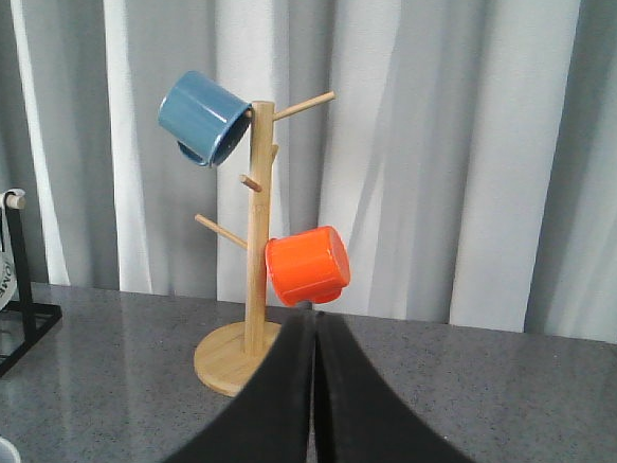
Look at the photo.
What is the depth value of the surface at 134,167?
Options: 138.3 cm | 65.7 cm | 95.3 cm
65.7 cm
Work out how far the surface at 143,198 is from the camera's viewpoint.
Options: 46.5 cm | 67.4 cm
67.4 cm
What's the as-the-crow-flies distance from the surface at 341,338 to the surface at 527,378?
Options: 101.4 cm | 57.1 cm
57.1 cm
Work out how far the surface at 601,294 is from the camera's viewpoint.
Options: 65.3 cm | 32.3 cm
65.3 cm
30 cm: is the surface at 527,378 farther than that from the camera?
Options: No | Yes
Yes
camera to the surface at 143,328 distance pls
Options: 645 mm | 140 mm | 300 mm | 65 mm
645 mm
